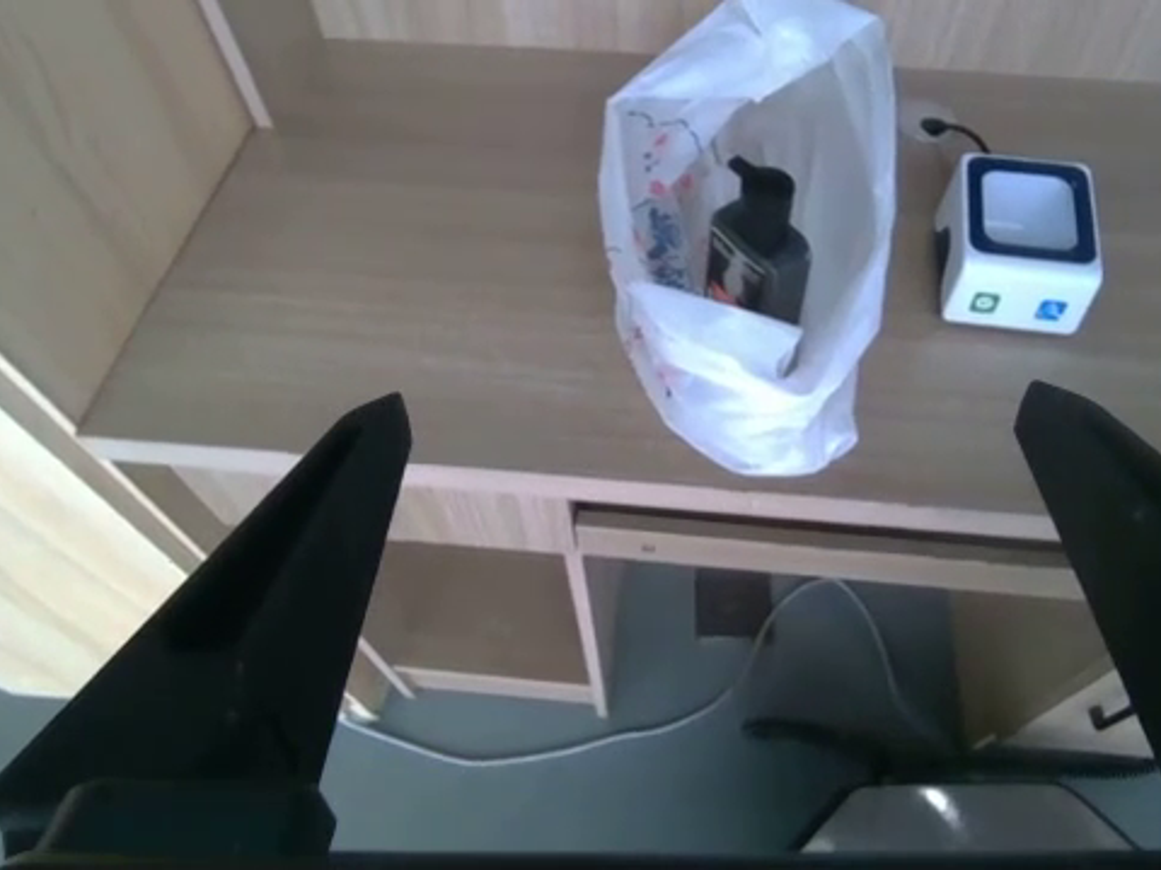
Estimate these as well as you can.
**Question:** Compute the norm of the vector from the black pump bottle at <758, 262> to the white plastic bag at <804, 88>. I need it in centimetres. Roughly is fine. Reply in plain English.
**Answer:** I get 23 cm.

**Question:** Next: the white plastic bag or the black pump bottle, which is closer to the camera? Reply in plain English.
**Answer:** It looks like the black pump bottle is nearer.

